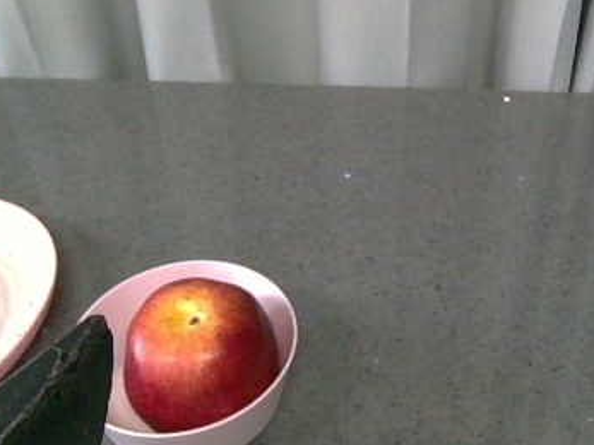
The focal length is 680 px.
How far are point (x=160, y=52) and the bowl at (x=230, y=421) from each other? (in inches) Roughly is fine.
20 inches.
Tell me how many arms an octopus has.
Eight arms
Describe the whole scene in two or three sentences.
A dark grey, speckled surface fills most of the view, with a pale pink bowl holding a round red and yellow fruit towards the lower left. Part of another pale pink dish shows at the left edge, and a dark gripper part reaches in from the bottom left corner. Behind the surface is a pale, vertically banded background.
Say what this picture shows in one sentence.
A round red and yellow fruit sits in a pale pink bowl on a dark grey speckled surface.
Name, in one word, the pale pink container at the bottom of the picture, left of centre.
Bowl
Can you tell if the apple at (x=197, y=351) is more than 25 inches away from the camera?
No.
